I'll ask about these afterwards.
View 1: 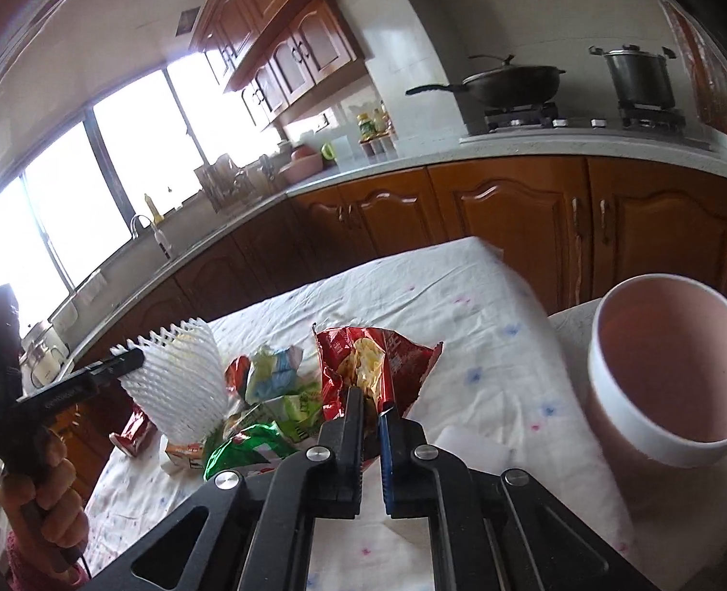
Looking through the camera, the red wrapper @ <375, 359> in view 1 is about 12cm away.
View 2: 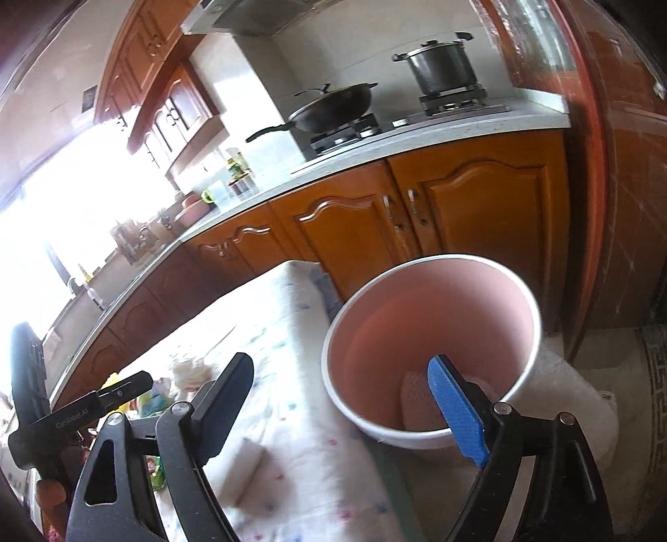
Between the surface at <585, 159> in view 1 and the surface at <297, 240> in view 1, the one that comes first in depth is the surface at <585, 159> in view 1.
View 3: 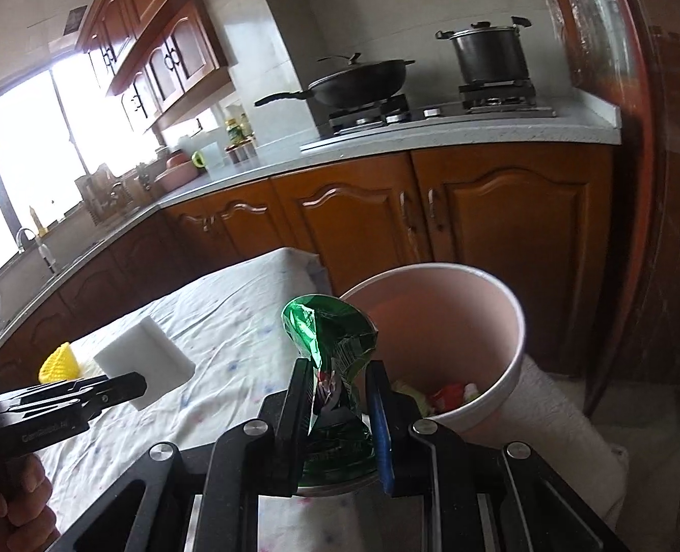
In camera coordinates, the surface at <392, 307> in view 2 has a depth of 31cm.
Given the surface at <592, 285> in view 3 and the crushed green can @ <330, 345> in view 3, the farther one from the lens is the surface at <592, 285> in view 3.
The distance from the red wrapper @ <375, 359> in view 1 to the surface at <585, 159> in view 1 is 65cm.
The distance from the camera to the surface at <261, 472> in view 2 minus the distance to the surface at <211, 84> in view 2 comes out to -67cm.
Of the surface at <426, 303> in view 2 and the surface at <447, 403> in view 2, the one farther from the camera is the surface at <426, 303> in view 2.
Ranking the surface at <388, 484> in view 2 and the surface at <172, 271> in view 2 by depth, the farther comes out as the surface at <172, 271> in view 2.
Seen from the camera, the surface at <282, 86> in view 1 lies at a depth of 132cm.
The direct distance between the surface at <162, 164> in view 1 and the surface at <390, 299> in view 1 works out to 203cm.
